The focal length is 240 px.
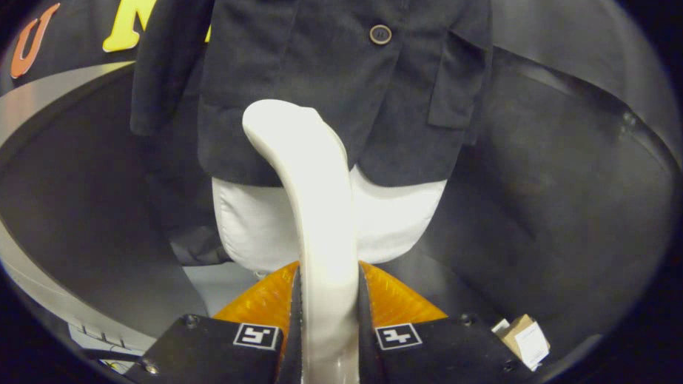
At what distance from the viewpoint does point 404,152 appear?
0.809 feet

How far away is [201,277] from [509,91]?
1050mm

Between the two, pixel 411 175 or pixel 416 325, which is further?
pixel 411 175

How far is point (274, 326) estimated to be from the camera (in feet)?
0.232

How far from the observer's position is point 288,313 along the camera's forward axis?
0.287 ft

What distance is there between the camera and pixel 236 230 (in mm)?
221

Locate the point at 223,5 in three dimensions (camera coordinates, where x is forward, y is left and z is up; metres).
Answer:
(0.118, 0.099, 0.176)

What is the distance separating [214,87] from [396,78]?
177 mm

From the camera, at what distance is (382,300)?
0.099 m

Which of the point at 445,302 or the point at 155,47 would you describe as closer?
the point at 155,47

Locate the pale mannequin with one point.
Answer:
(401, 217)

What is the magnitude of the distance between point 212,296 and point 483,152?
90.2 centimetres

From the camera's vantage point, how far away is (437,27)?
18.4 cm

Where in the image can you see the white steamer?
(312,195)

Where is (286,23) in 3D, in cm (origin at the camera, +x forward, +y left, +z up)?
(14.2, 4.5, 15.6)

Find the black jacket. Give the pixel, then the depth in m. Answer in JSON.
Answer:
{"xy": [327, 32], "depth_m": 0.155}

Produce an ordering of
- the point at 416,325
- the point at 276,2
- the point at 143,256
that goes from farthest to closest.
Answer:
the point at 143,256 > the point at 276,2 > the point at 416,325

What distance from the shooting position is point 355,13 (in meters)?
0.151

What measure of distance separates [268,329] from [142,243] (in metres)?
0.431

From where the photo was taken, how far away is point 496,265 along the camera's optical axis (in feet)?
1.590
